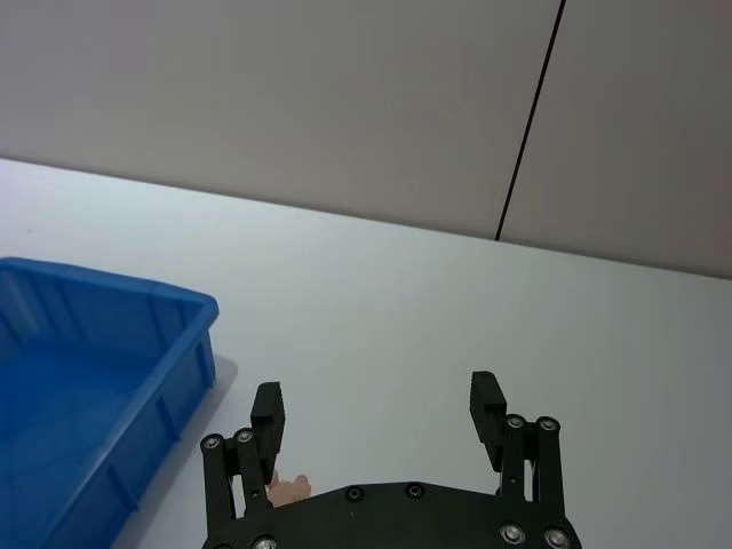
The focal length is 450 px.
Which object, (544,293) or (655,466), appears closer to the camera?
(655,466)

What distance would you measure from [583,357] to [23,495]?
418mm

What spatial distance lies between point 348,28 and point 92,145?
14.92 inches

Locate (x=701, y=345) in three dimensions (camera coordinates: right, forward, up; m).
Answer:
(0.308, 0.408, -0.065)

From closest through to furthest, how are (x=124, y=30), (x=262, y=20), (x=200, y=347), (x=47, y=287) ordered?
(x=200, y=347)
(x=47, y=287)
(x=262, y=20)
(x=124, y=30)

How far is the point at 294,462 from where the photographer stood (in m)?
0.300

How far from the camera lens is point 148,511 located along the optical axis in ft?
0.872

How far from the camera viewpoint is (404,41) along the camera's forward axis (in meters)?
0.436

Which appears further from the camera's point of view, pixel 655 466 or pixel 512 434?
pixel 655 466

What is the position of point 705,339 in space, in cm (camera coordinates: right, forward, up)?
(31.7, 41.5, -6.0)

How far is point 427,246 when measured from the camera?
20.09 inches

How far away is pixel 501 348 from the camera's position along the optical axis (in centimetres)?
39.5

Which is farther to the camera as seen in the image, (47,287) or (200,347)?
(47,287)

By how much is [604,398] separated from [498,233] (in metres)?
0.236

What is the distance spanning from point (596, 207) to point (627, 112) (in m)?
0.103

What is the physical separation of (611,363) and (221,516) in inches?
14.50

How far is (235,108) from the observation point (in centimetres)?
51.5

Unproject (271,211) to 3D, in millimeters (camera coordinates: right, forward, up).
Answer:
(-114, 553, 79)

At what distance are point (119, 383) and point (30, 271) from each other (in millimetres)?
104

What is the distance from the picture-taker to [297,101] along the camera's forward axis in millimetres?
495

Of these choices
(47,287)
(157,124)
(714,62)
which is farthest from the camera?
(157,124)

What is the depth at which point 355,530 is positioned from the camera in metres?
0.102

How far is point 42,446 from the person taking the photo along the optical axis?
290 mm
